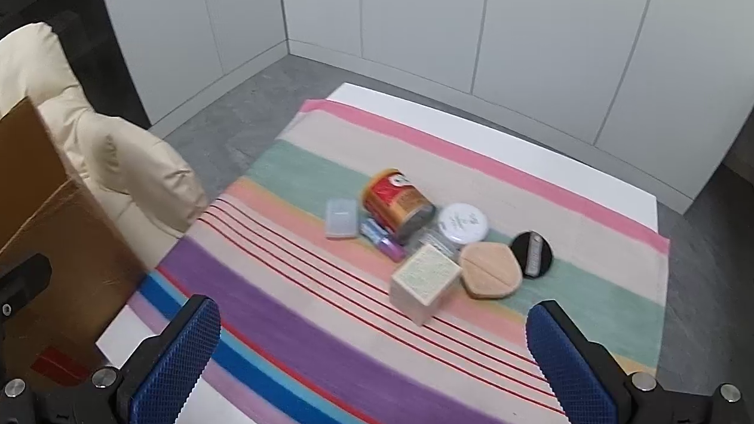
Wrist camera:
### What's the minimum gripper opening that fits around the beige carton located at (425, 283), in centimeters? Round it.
around 7 centimeters

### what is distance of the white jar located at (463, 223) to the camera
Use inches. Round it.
around 16 inches

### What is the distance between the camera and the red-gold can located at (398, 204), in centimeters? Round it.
around 37 centimeters

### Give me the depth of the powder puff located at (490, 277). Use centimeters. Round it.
around 35 centimeters

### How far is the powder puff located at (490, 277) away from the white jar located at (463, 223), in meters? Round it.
around 0.07 meters

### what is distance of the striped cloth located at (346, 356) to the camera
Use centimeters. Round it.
around 32 centimeters

